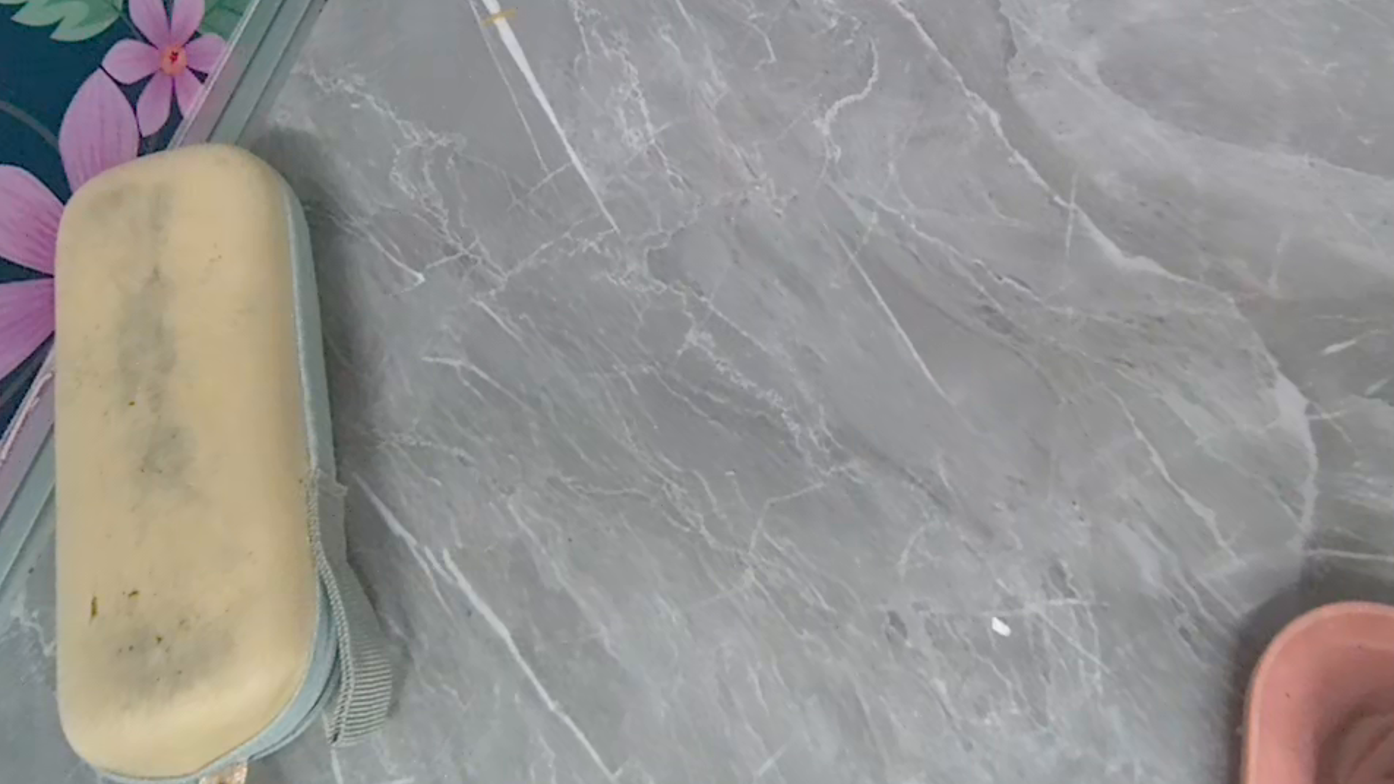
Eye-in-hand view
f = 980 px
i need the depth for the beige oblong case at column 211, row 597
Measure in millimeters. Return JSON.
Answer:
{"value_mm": 260}
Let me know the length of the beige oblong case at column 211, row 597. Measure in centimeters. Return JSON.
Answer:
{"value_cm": 17.4}
